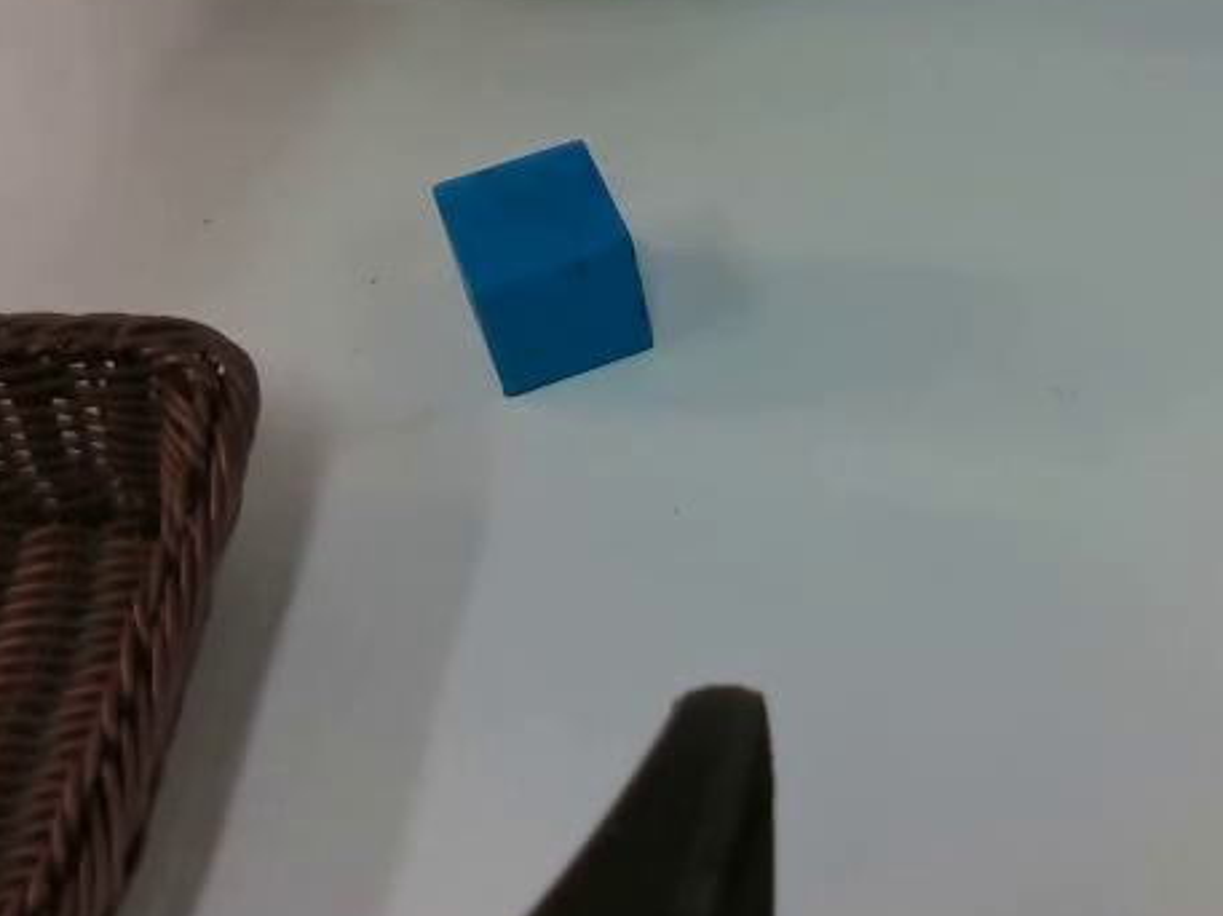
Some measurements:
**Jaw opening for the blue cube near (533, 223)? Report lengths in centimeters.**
4.8

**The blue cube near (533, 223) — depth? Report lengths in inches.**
19.0

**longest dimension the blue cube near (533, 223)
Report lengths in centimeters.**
6.8

